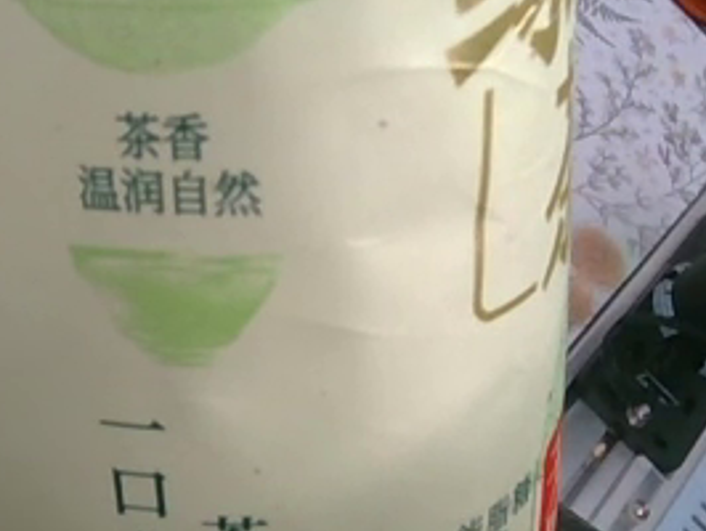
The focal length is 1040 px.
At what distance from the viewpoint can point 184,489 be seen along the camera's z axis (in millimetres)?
65

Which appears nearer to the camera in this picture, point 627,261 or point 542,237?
point 542,237

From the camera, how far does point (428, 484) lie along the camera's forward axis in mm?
71

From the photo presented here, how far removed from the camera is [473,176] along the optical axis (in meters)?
0.07

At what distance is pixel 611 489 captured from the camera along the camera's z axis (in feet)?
1.75

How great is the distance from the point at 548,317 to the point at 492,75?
0.02 m

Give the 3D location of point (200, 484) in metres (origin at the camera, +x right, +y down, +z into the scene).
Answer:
(-0.010, 0.014, 0.065)

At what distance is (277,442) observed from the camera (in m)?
0.07

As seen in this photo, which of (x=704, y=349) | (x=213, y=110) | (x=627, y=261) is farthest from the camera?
(x=627, y=261)

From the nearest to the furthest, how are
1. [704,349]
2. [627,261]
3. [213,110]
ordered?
1. [213,110]
2. [704,349]
3. [627,261]

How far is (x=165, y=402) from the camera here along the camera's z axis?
0.06 m

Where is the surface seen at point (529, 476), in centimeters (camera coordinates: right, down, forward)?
(1.3, 1.6, 8.0)

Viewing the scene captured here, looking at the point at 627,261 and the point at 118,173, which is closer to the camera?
the point at 118,173

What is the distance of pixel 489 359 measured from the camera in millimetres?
72

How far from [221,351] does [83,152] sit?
0.01 metres

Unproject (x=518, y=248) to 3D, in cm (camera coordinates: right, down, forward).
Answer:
(1.1, -0.1, 7.1)

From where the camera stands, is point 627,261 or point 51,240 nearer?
point 51,240

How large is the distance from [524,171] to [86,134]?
28 mm

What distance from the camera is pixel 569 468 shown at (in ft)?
1.74

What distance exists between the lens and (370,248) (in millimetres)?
63

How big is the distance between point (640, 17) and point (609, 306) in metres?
0.26
